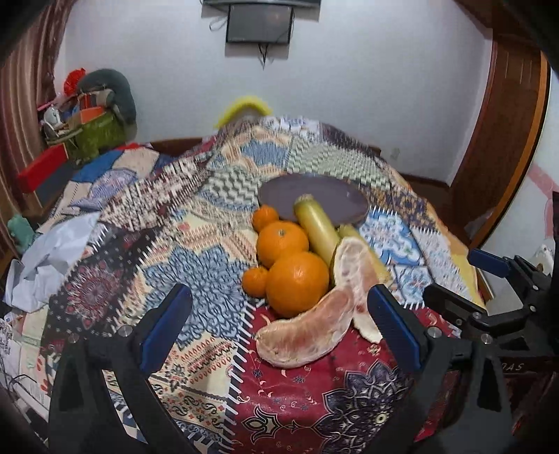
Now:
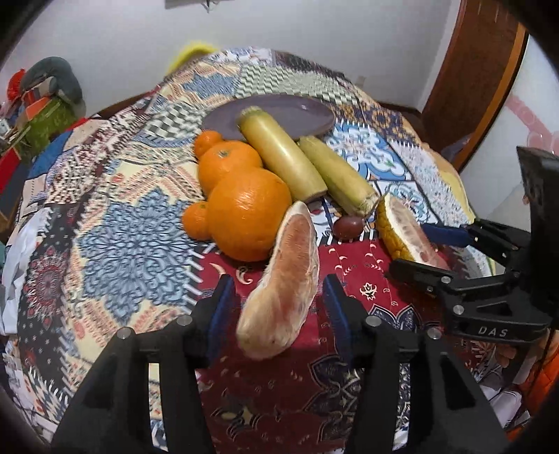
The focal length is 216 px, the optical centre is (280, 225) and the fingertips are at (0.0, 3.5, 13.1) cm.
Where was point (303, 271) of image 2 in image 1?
[326, 328]
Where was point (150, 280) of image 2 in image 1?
[211, 318]
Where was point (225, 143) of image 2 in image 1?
[282, 222]
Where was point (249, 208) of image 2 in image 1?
[301, 283]
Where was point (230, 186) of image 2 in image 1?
[288, 264]
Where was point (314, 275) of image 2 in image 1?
[336, 335]
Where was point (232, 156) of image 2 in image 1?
[288, 237]
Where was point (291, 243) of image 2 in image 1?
[327, 307]
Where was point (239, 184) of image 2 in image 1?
[296, 264]
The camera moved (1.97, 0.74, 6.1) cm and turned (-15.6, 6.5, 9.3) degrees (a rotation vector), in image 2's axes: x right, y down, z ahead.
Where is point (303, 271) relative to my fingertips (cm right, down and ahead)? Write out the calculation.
Same point in image 1: (326, 328)
Lens distortion: too large to triangulate
Estimated depth ≈ 13.0 cm
Right of the camera = (x − centre x) × depth / focal length = (303 − 280) × 13.0 / 216 = 1.4 cm
Down from the camera = (y − centre y) × depth / focal length = (271 − 225) × 13.0 / 216 = 2.8 cm
From the fingertips = (right, down, depth) − fingertips = (1.4, 2.8, 13.0) − (0.0, 3.5, 13.1) = (1.4, -0.7, -0.1) cm
Is that point where the fingertips would close? yes
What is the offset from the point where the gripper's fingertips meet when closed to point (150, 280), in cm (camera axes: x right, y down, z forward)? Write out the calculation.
Same point in image 1: (211, 318)
Lens distortion: too large to triangulate
Estimated depth ≈ 13.5 cm
Right of the camera ≈ -9.7 cm
Down from the camera ≈ 4.1 cm
From the fingertips = (right, down, depth) − fingertips = (-9.7, 4.1, 13.5) − (0.0, 3.5, 13.1) = (-9.7, 0.6, 0.4) cm
Is that point where the fingertips would close? no
